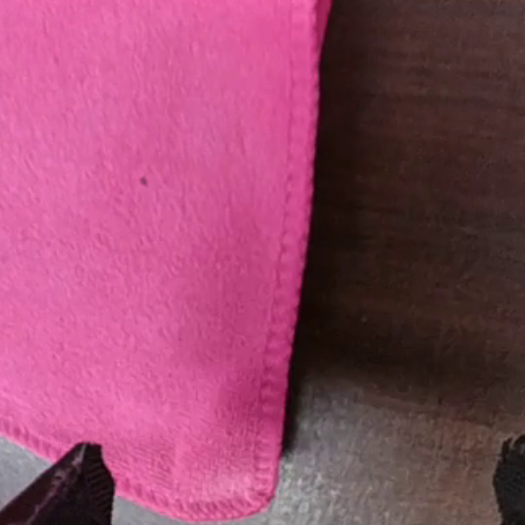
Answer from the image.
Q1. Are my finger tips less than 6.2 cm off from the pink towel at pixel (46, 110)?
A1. nope

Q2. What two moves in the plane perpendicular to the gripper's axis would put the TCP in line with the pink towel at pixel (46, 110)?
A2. left: 6.5 cm / up: 5.2 cm

